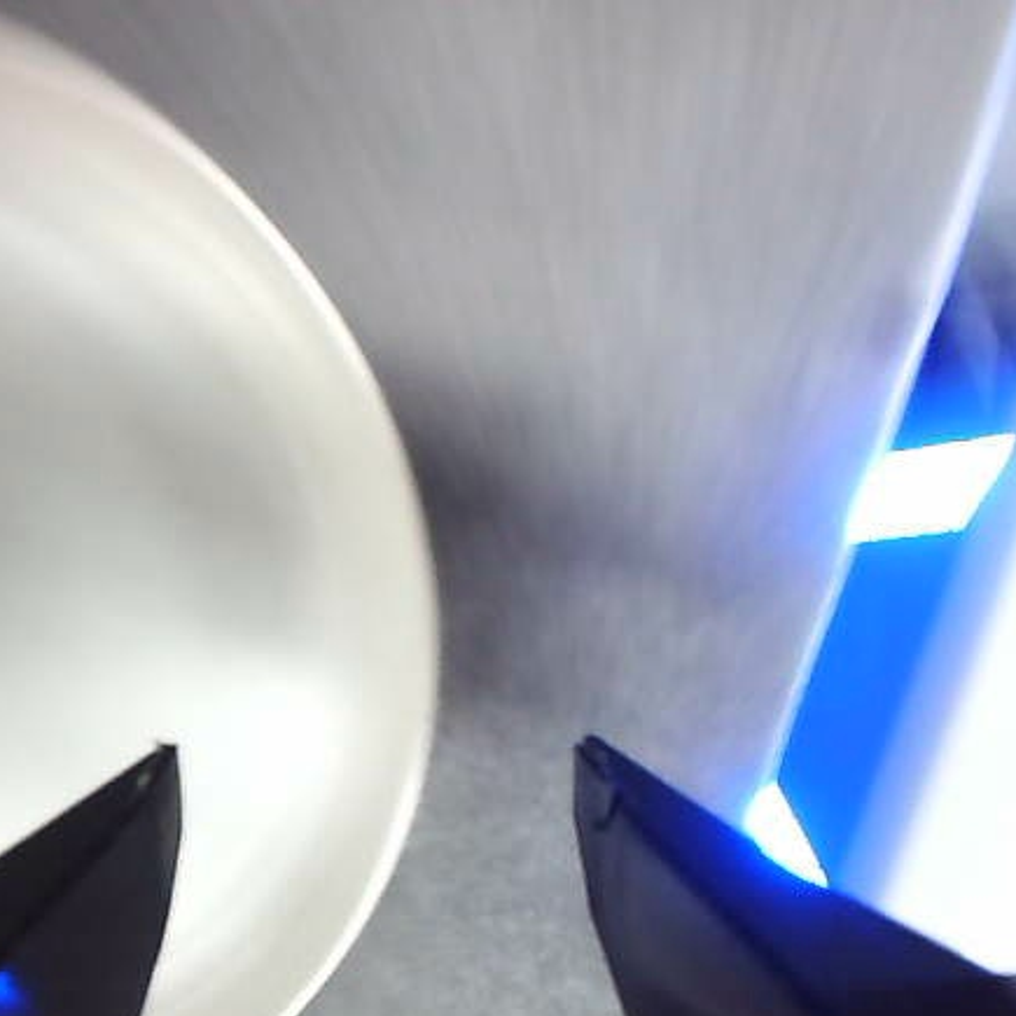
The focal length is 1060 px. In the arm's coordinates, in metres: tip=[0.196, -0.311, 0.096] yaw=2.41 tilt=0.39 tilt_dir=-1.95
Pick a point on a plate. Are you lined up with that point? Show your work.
Plate: at (17, 484)
Spot straight below the gripper: (441, 693)
Gap right in the picture ≈ -0.086 m
Gap up in the picture ≈ 0.045 m
Picture right, in the arm's axes = (cos(yaw), sin(yaw)) = (cos(2.41), sin(2.41)) = (-0.744, 0.668)
Picture up, in the arm's axes = (-sin(yaw), cos(yaw)) = (-0.668, -0.744)
Move = gap right × picture right + gap up × picture up = -0.086 × (-0.744, 0.668) + 0.045 × (-0.668, -0.744) = (0.034, -0.091) m
Goal = tip + move = (0.196, -0.311) + (0.034, -0.091) = (0.230, -0.402) m
Distance to move = √(0.034² + (-0.091)²) = 0.097 m
Lined up (within 0.02 m)? 0.097 ≥ 0.02, so no
